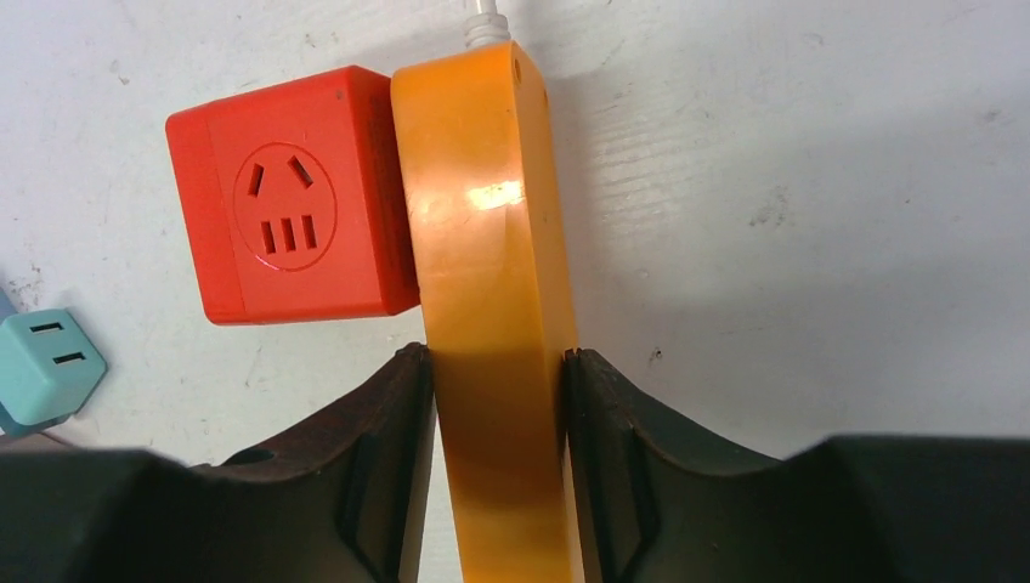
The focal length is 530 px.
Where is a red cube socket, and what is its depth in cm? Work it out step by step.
Location: (284, 151)
Edge pixels: (275, 87), (307, 320)
Apparent size = √((307 − 275)² + (320 − 87)²) = 235 px
Real size ≈ 5.7 cm
Depth = focal length × real size / apparent size = 530 × 5.7 / 235 = 12.9 cm
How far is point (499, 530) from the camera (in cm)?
13.7
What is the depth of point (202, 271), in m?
0.139
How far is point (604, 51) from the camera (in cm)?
15.7
